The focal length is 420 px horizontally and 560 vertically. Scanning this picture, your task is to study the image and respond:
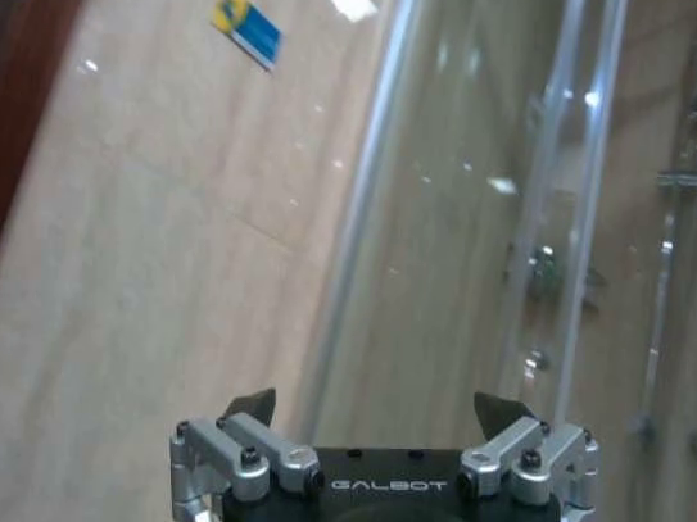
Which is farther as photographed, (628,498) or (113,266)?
(628,498)

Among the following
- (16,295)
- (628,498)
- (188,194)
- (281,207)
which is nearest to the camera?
(16,295)

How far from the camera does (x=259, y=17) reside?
0.73 metres

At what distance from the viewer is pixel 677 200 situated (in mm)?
1169

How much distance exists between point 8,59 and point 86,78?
8.2 centimetres

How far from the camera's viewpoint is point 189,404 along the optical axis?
2.238ft

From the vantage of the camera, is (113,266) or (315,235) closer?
(113,266)

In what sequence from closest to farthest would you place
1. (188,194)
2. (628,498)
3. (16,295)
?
(16,295) → (188,194) → (628,498)

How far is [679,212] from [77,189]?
1412 mm

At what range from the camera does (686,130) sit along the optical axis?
1.21 meters

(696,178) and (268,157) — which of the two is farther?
(696,178)

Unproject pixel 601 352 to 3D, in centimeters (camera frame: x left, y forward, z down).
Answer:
(-75.8, 124.8, 20.6)

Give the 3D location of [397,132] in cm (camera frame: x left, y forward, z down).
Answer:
(-11.0, 95.4, -21.7)

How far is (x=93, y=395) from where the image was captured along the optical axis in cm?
59.4

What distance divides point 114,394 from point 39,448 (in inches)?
3.81

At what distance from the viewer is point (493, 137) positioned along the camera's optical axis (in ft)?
3.03

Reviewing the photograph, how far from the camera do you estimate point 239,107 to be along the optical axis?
717 mm

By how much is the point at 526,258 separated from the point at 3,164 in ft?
2.21

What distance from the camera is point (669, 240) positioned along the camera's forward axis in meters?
1.16

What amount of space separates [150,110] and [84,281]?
0.676 feet

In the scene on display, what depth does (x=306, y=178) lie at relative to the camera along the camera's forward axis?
80.8cm

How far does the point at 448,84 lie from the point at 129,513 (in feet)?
3.05

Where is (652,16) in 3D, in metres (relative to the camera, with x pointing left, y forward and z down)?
(-1.004, 1.377, -0.607)
